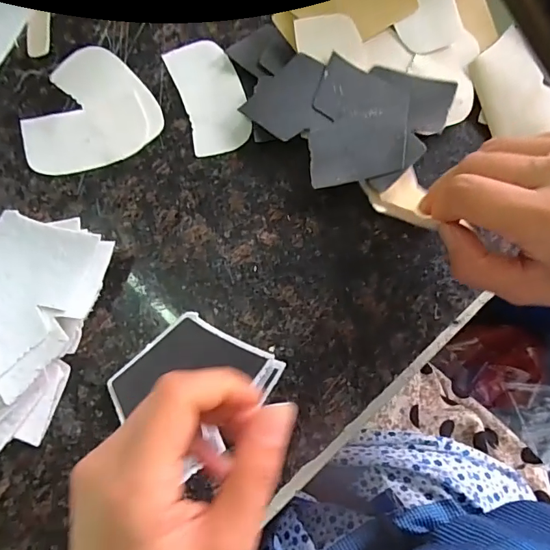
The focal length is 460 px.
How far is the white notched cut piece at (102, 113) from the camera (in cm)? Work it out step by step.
Opposite edges: (28, 166), (136, 75)
True size ≈ 9.9 cm
Size in the image = sqrt((136 - 28)^2 + (166 - 75)^2) = 141 px
Depth = focal length * true size / size in the image = 460 * 9.9 / 141 = 32.3 cm
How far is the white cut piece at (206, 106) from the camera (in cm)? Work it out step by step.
Opposite edges: (191, 43), (229, 152)
True size ≈ 8.3 cm
Size in the image = sqrt((229 - 191)^2 + (152 - 43)^2) = 115 px
Depth = focal length * true size / size in the image = 460 * 8.3 / 115 = 33.2 cm
